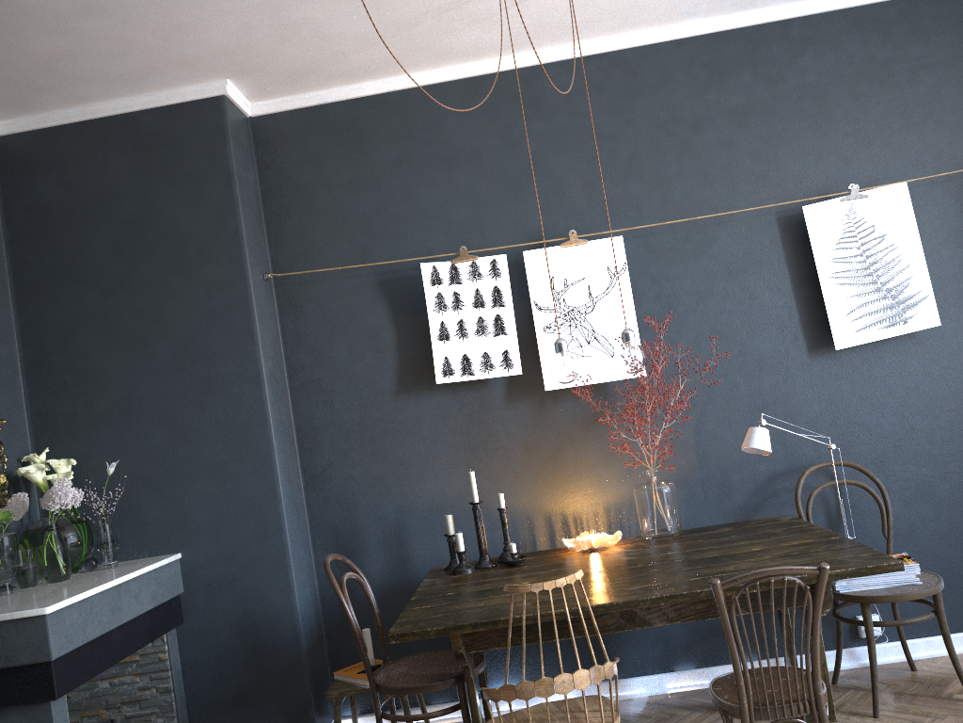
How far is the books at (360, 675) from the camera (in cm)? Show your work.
Endpoints: (333, 673), (382, 664)
Actual span ≈ 21.4 cm
Span in the image = √((382 - 333)² + (673 - 664)²) = 50 px
Focal length ≈ 830 px
Distance = focal length × actual span / span in the image = 830 × 21.4 / 50 = 355.2 cm
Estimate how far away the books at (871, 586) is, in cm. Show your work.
Endpoints: (833, 583), (921, 583)
Actual span ≈ 35.5 cm
Span in the image = 921 - 833 = 88 px
Distance = focal length × actual span / span in the image = 830 × 35.5 / 88 = 334.8 cm
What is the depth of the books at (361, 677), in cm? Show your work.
Endpoints: (335, 671), (379, 671)
Actual span ≈ 19.2 cm
Span in the image = 379 - 335 = 44 px
Distance = focal length × actual span / span in the image = 830 × 19.2 / 44 = 362.2 cm
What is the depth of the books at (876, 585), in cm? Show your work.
Endpoints: (835, 587), (919, 579)
Actual span ≈ 34.3 cm
Span in the image = √((919 - 835)² + (587 - 579)²) = 84 px
Distance = focal length × actual span / span in the image = 830 × 34.3 / 84 = 338.9 cm
